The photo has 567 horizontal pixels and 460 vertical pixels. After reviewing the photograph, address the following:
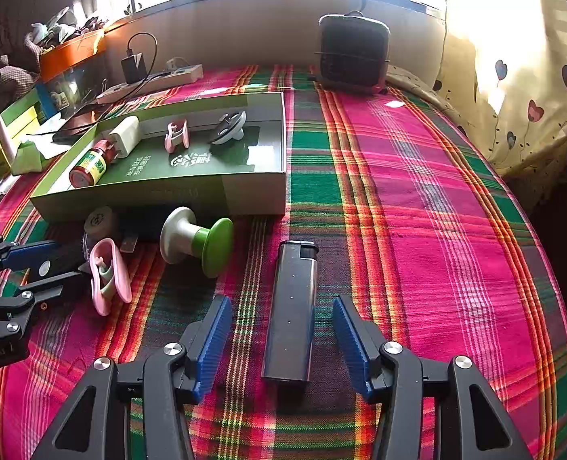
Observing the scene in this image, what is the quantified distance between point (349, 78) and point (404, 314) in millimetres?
356

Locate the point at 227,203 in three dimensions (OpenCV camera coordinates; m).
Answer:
(-0.036, -0.017, 0.158)

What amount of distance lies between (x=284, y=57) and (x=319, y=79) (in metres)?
0.21

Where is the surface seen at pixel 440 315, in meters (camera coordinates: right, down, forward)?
(0.092, 0.049, 0.118)

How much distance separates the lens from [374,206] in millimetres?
174

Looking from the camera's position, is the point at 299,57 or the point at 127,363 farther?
the point at 299,57

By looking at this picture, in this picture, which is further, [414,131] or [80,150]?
[414,131]

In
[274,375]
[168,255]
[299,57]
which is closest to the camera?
[274,375]

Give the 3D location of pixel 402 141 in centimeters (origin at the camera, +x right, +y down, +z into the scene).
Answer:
(13.3, -10.0, 24.4)

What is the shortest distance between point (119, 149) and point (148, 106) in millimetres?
165

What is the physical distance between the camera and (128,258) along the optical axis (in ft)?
0.47

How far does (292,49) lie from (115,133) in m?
0.46

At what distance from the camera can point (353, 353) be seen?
0.08 metres

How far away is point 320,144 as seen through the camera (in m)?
0.23

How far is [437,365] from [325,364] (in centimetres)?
5.5

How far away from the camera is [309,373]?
94 millimetres

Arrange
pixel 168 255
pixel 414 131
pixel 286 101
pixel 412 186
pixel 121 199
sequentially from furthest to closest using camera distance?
pixel 286 101, pixel 414 131, pixel 412 186, pixel 121 199, pixel 168 255

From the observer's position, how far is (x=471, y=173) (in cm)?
21.4

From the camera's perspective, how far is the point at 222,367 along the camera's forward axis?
104mm

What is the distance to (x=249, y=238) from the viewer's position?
155 millimetres

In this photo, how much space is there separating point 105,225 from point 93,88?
0.68 metres

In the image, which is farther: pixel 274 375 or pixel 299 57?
pixel 299 57

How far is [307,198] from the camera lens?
0.586 ft
